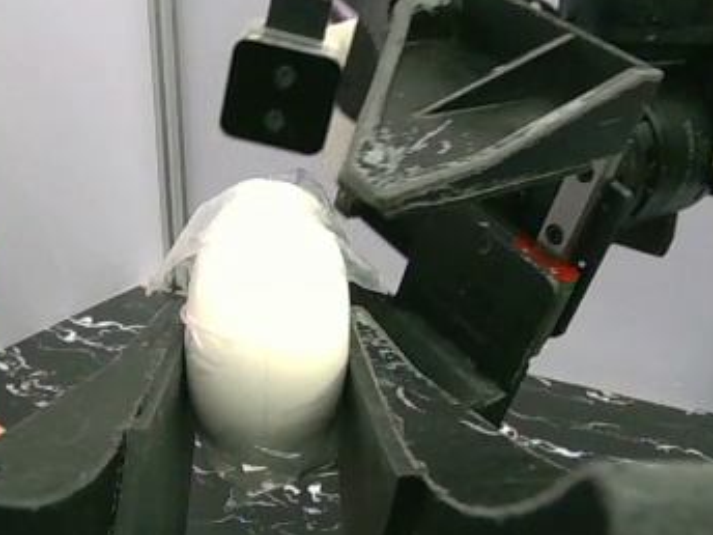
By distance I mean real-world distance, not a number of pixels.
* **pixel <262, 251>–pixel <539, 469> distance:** 5.2 cm
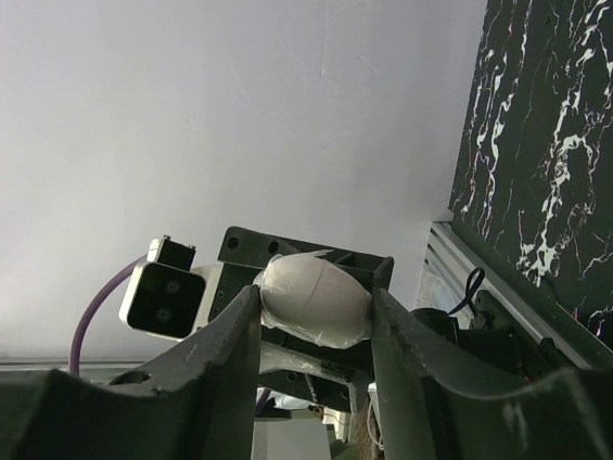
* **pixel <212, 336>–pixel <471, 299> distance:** 49.6 cm
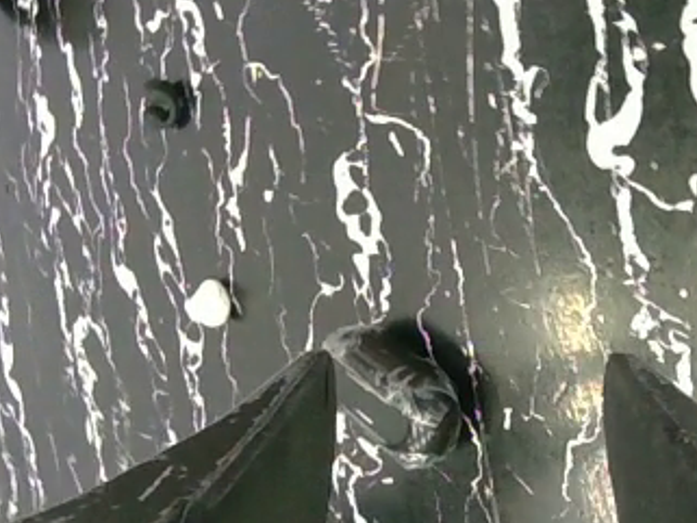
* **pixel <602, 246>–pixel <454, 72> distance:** 8.8 cm
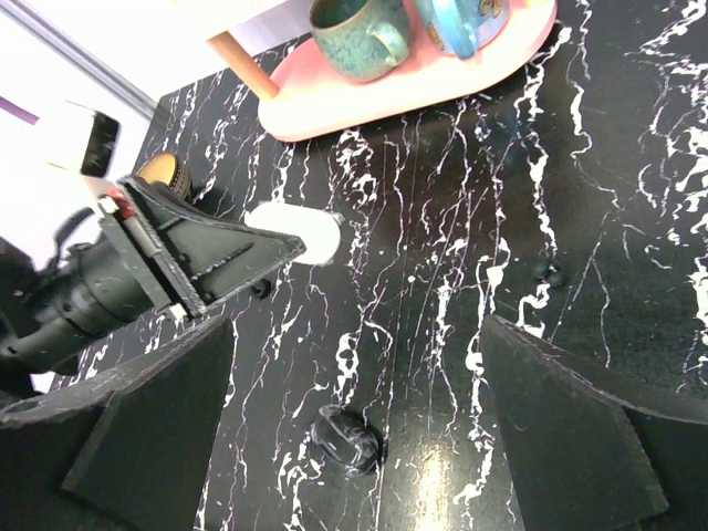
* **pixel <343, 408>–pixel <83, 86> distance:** 78.4 cm
